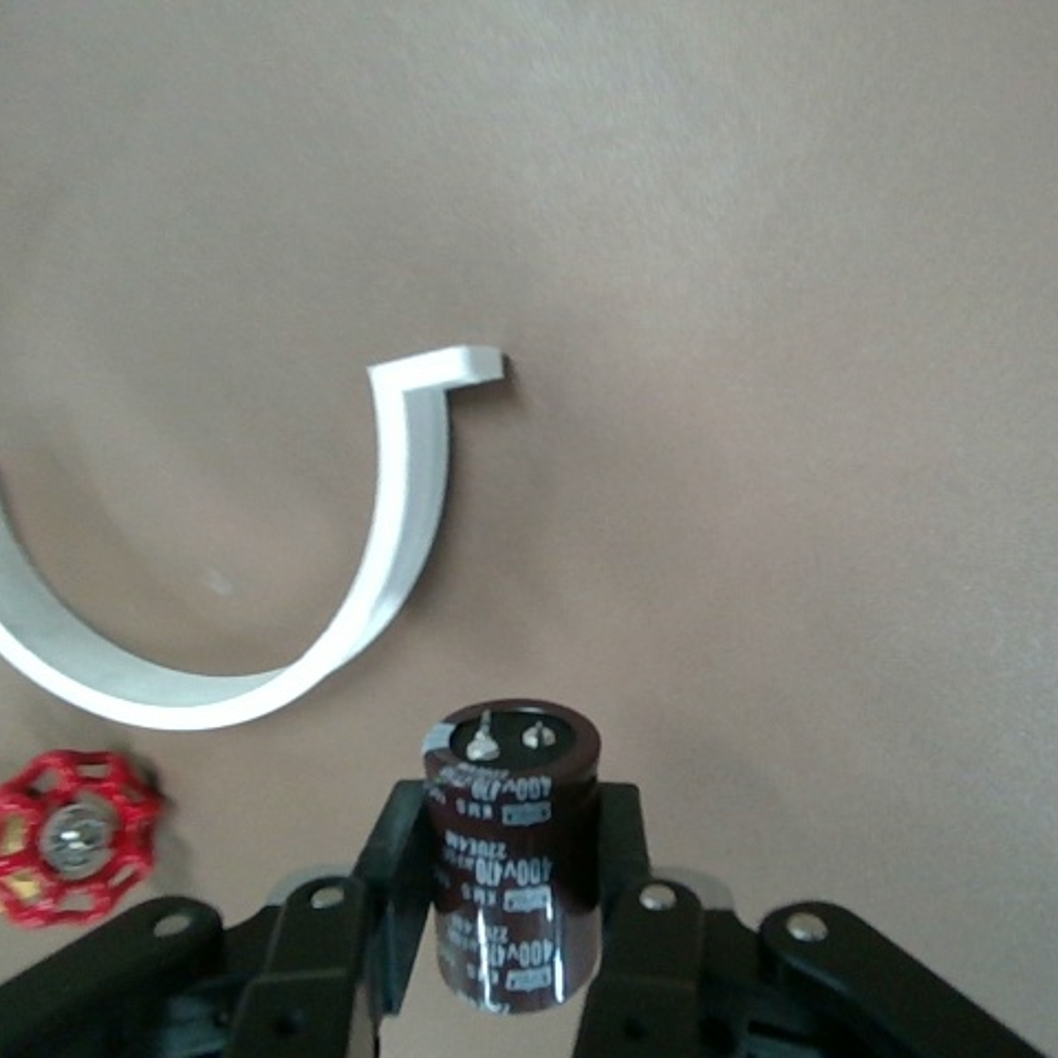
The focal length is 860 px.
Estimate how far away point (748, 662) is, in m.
0.219
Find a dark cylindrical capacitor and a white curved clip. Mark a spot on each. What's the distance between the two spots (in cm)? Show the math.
Dark cylindrical capacitor: pixel (508, 849), depth ≈ 13.4 cm
White curved clip: pixel (411, 486), depth ≈ 21.0 cm
Gap in the image plane ≈ 6.8 cm
Depth gap = 21.0 − 13.4 = 7.6 cm
Total distance = √(gap in the image plane² + depth gap²) = √(6.8² + 7.6²) = 10.2 cm
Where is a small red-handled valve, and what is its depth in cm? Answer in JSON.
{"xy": [67, 838], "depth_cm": 24.7}
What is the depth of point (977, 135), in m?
0.184
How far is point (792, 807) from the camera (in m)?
0.224
